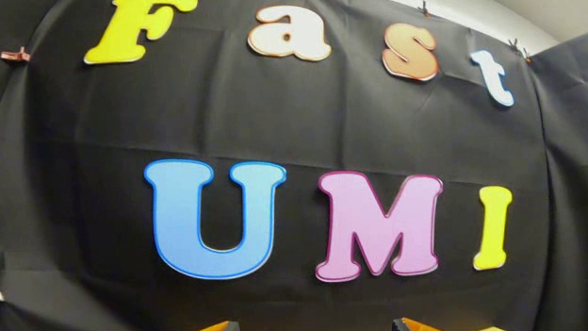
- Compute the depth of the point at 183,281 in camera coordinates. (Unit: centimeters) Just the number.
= 67.4
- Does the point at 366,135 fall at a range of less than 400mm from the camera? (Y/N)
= N.
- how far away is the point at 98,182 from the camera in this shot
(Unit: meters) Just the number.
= 0.687
